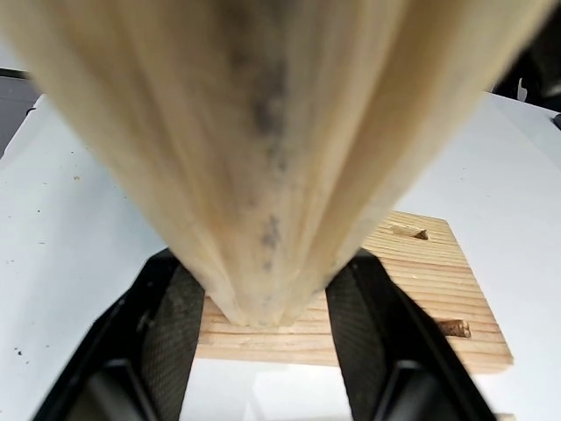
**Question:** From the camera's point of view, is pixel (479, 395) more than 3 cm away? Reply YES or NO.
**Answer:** YES

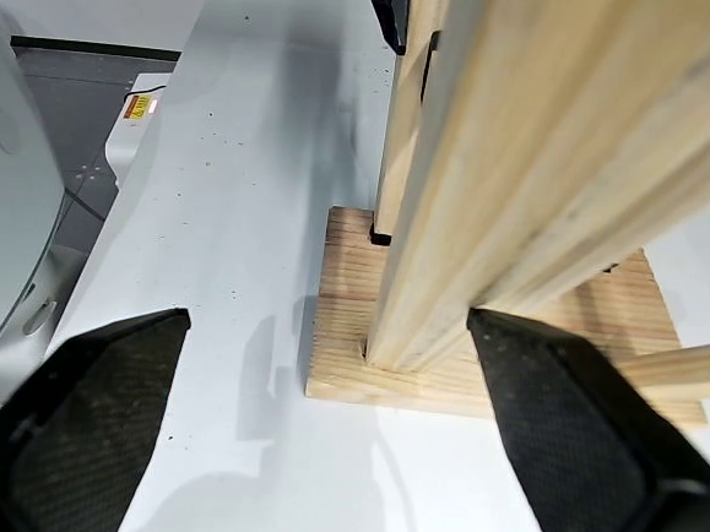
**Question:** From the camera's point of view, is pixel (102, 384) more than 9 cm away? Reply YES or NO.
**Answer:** NO

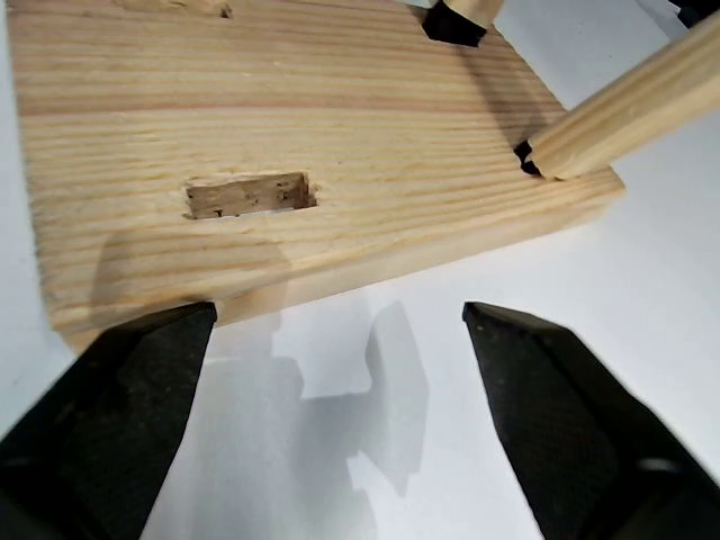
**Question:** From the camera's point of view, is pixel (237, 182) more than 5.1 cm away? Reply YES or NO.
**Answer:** YES

